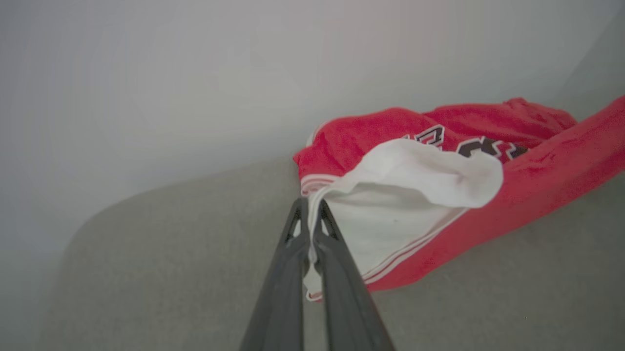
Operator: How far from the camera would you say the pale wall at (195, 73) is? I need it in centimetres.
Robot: 34.2 cm, roughly.
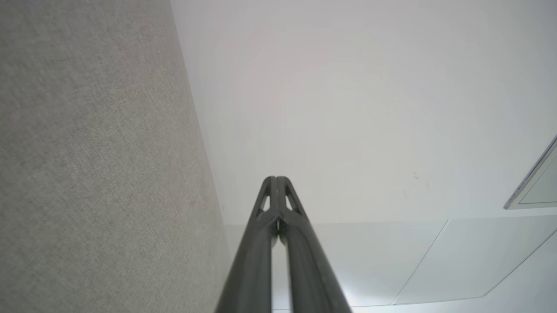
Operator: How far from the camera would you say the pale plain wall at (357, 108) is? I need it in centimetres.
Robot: 52.7 cm, roughly.
